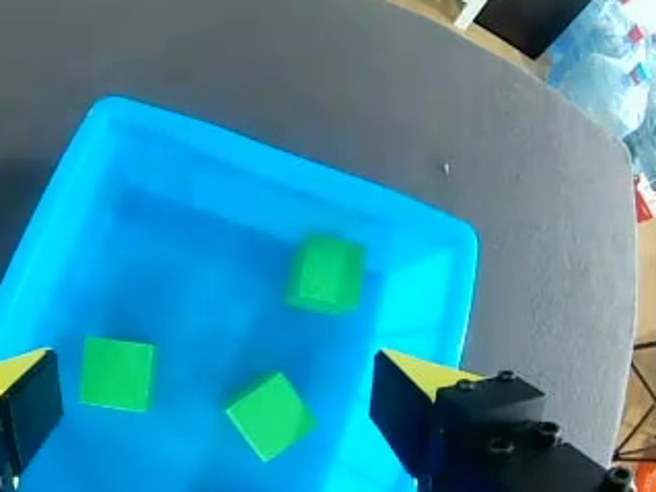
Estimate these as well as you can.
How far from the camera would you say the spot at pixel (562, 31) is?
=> About 127.5 centimetres.
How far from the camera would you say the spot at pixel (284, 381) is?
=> About 17.4 centimetres.
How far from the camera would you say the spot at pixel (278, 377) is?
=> About 17.4 centimetres.
